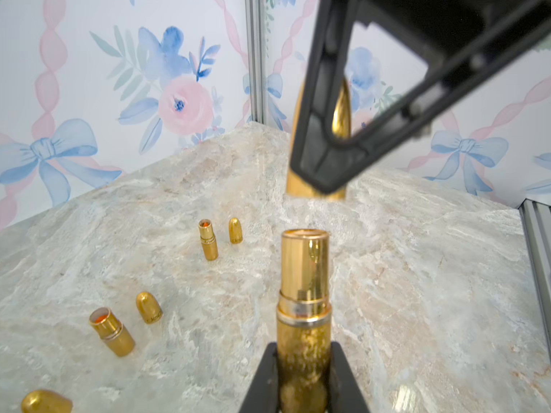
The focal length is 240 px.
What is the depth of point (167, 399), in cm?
22.7
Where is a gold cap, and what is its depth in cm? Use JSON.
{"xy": [146, 302], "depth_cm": 26.1}
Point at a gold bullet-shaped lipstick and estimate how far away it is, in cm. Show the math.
Pixel: (302, 313)
Edge pixels: (277, 326), (330, 326)
Size in pixels = 330 − 277 = 53 px
Real size ≈ 1.7 cm
Depth = focal length × real size / size in pixels = 240 × 1.7 / 53 = 7.7 cm
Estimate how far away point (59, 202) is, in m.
0.426
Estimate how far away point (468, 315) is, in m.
0.316
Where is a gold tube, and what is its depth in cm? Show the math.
Pixel: (208, 242)
Edge pixels: (203, 219), (212, 260)
Size in pixels = √((212 − 203)² + (260 − 219)²) = 42 px
Real size ≈ 5.9 cm
Depth = focal length × real size / size in pixels = 240 × 5.9 / 42 = 33.7 cm
